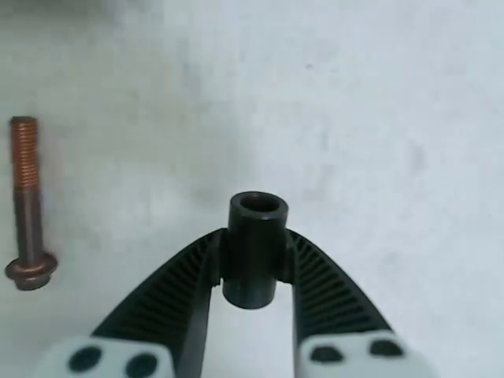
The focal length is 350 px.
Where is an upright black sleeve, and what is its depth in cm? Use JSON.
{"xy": [253, 264], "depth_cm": 11.6}
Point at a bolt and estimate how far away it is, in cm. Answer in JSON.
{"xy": [27, 205], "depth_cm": 14.6}
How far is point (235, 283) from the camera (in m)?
0.121
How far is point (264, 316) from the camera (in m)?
0.177
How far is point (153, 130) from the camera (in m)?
0.141
